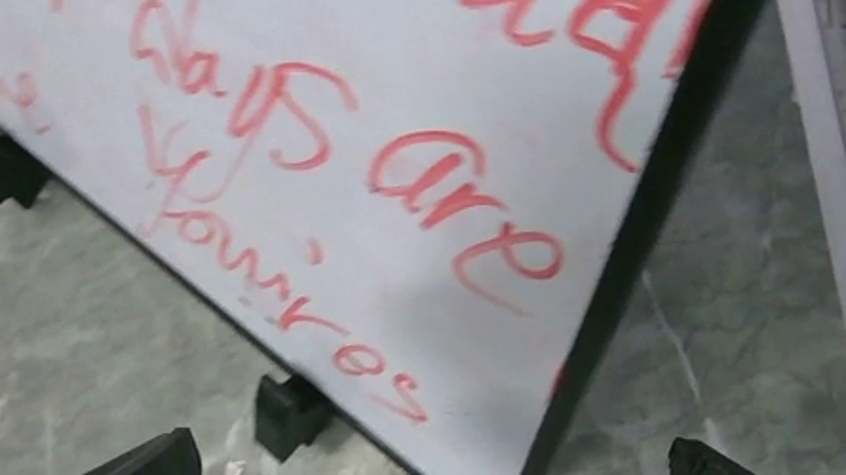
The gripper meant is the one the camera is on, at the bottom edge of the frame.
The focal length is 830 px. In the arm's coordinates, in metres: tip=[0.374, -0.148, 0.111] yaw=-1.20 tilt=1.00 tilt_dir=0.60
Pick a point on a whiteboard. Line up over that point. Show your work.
Whiteboard: pixel (341, 90)
Going straight down, the gripper lands at: (500, 450)
Error right in the picture ≈ -0.016 m
Error up in the picture ≈ 0.067 m
Picture right, in the arm's axes = (cos(yaw), sin(yaw)) = (cos(-1.20), sin(-1.20)) = (0.362, -0.932)
Picture up, in the arm's axes = (-sin(yaw), cos(yaw)) = (0.932, 0.362)
Move = error right × picture right + error up × picture up = -0.016 × (0.362, -0.932) + 0.067 × (0.932, 0.362) = (0.057, 0.039) m
Target = tip + move = (0.374, -0.148) + (0.057, 0.039) = (0.431, -0.109) m
Distance to move = √(0.057² + 0.039²) = 0.069 m
Lined up to begin with (within 0.02 m)? 0.069 ≥ 0.02, so no
